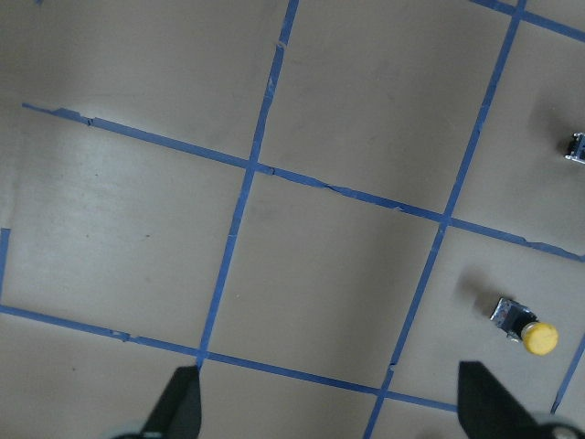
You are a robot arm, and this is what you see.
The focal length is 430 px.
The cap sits 46.3 cm from the camera.
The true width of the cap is 4.0 cm.
